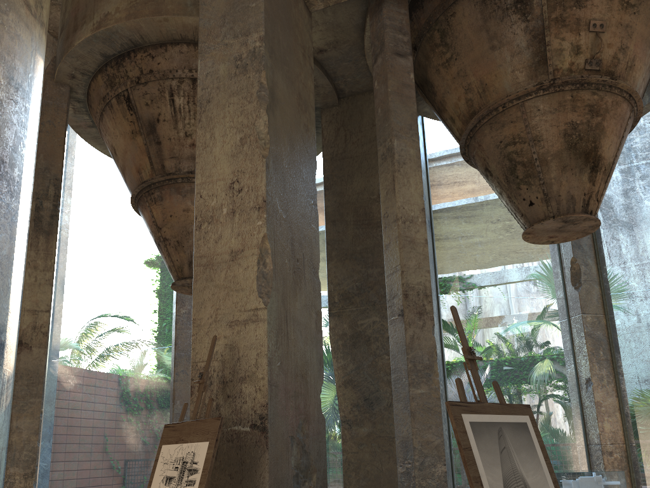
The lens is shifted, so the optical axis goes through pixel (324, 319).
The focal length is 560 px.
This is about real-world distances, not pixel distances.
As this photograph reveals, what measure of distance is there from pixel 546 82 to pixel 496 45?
2.18ft

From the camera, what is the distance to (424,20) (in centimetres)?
635

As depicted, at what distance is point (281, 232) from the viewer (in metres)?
4.36

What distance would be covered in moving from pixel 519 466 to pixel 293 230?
2.60 meters

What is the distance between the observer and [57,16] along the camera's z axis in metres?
13.2

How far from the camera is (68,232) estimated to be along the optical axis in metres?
35.8

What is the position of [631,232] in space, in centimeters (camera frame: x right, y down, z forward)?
(2381, -671, 4327)

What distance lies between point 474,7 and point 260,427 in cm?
494

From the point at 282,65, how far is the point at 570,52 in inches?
118

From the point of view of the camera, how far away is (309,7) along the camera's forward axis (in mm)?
5637

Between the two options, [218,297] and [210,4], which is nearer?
[218,297]

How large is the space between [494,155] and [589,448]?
4.51 metres

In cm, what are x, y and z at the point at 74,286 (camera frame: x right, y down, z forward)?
(-1027, -136, 2289)

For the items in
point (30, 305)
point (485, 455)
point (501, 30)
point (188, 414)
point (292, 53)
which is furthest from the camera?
point (188, 414)

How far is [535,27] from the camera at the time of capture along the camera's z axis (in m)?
5.62

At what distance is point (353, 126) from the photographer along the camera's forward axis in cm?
812

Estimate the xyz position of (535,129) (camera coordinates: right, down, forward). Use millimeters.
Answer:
(2211, -1990, 5862)

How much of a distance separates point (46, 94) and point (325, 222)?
412 centimetres

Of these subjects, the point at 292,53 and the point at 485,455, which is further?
the point at 292,53

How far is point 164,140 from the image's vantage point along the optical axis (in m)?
7.20

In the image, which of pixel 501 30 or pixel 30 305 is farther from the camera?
pixel 30 305

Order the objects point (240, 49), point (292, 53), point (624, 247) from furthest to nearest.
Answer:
point (624, 247)
point (292, 53)
point (240, 49)

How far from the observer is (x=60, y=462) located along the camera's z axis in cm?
3139
